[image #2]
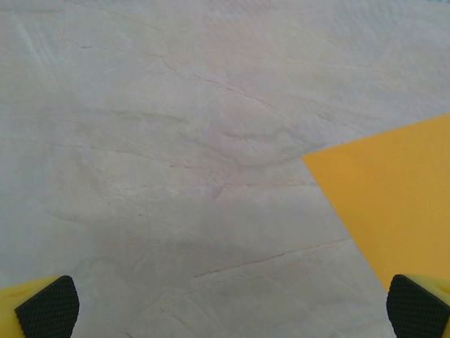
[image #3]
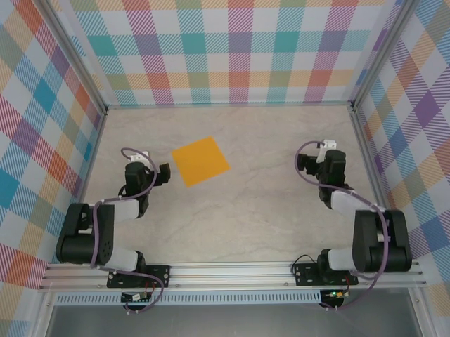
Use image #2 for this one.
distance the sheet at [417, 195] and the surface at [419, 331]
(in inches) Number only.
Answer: 5.8
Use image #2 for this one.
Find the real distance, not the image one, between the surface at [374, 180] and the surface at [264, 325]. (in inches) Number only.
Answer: 4.6
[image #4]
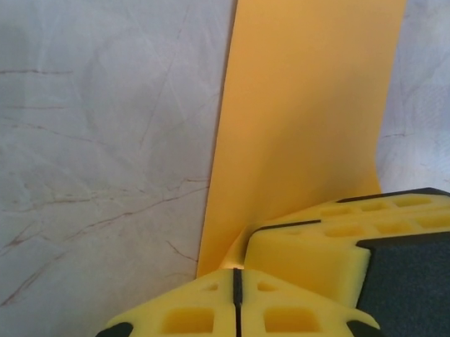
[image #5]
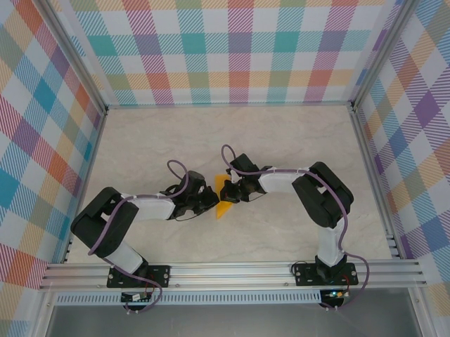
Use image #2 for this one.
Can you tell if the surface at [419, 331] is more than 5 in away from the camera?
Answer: No.
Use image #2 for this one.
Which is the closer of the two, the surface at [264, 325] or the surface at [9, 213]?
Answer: surface at [264, 325]
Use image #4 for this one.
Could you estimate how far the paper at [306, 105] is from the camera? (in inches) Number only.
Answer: 4.4
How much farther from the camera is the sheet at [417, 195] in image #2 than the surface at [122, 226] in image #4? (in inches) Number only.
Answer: 4.9
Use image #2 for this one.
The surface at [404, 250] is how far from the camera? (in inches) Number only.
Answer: 7.1
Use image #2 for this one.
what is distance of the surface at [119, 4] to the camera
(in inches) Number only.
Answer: 12.4
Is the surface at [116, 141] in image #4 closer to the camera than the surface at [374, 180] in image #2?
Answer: Yes.
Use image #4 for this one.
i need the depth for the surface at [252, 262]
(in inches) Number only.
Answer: 4.0
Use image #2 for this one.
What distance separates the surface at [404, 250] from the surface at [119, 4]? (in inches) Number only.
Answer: 12.7
